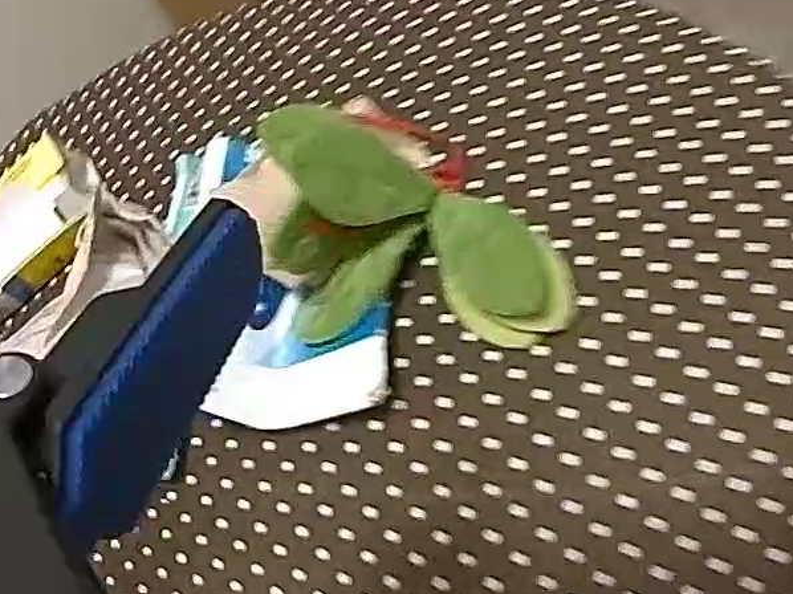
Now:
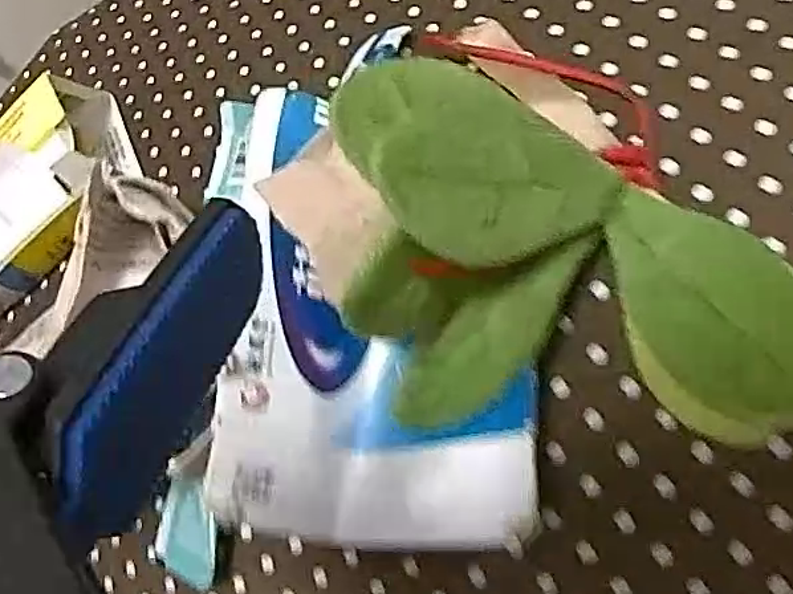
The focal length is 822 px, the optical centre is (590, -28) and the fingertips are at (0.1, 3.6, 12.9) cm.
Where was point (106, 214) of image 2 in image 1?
[106, 228]
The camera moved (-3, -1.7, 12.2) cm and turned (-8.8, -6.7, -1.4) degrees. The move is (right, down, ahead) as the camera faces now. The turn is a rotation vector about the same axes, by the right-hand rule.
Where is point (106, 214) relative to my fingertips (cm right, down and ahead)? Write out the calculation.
In image 1: (106, 228)
Lens distortion: too large to triangulate
Estimated depth ≈ 19.4 cm
Right of the camera ≈ -13.6 cm
Down from the camera ≈ 6.8 cm
Offset = (right, down, depth) - fingertips = (-13.6, 6.8, 19.4) - (0.1, 3.6, 12.9) = (-13.7, 3.2, 6.5) cm
If I closed now, would that point be between the fingertips? no
